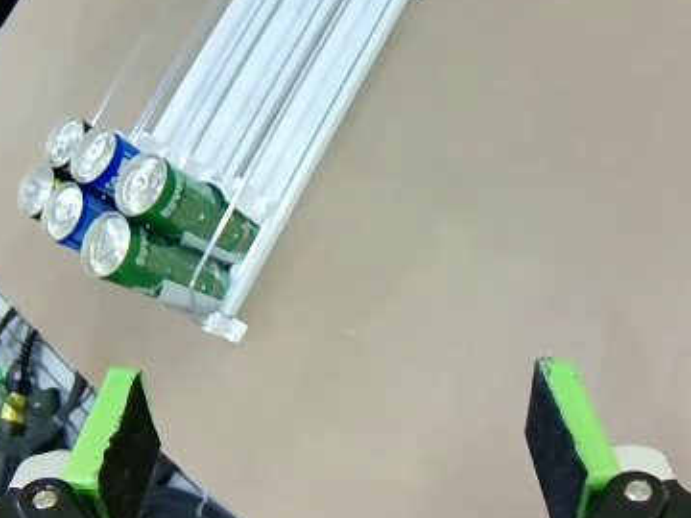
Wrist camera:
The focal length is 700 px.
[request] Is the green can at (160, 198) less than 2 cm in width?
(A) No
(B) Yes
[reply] (A) No
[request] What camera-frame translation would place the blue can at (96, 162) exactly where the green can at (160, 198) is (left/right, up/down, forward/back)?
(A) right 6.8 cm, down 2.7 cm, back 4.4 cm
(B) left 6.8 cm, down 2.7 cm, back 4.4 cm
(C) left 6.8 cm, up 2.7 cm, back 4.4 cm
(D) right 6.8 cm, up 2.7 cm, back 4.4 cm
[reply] (A) right 6.8 cm, down 2.7 cm, back 4.4 cm
